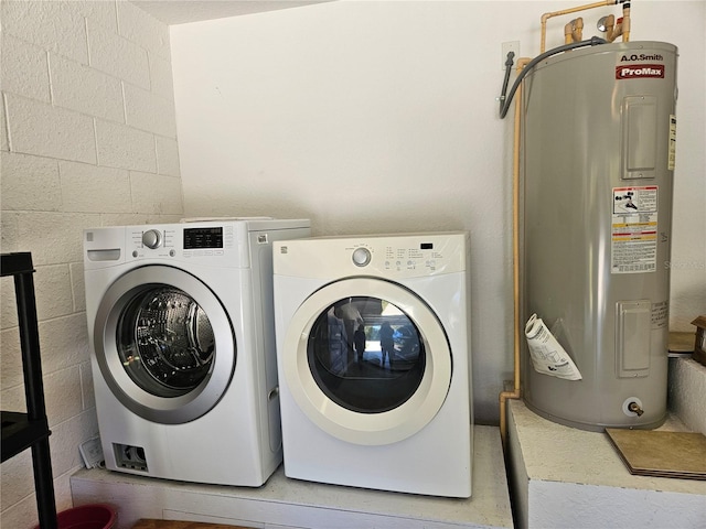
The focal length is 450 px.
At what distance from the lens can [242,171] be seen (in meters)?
2.25

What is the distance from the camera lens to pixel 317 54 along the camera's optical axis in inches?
82.6

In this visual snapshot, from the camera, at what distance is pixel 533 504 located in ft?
4.09

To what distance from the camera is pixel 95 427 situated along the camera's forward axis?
1788mm

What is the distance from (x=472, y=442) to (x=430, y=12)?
5.72 ft

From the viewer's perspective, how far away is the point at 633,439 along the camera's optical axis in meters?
1.38

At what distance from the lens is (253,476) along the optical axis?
4.97 feet

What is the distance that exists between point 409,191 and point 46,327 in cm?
151

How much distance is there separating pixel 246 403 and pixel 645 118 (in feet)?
4.98

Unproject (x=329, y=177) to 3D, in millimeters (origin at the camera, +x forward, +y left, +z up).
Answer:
(2143, 112, 408)

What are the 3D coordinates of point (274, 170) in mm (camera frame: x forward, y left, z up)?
(2207, 383, 458)

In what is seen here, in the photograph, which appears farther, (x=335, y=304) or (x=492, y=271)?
(x=492, y=271)

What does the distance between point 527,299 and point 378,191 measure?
2.70 ft

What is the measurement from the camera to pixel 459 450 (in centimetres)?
140

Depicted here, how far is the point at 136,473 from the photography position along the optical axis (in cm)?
163

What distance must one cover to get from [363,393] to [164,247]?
0.82 meters

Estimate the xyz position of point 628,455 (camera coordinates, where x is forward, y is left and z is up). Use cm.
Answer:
(128, -78, -54)

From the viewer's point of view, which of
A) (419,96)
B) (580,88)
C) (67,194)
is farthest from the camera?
(419,96)

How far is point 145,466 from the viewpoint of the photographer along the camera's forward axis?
1.62 meters

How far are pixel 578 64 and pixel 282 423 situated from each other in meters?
1.50

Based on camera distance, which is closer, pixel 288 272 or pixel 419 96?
pixel 288 272

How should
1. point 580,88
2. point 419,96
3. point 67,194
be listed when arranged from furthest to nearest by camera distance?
point 419,96
point 67,194
point 580,88

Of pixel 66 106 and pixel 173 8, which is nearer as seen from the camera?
pixel 66 106
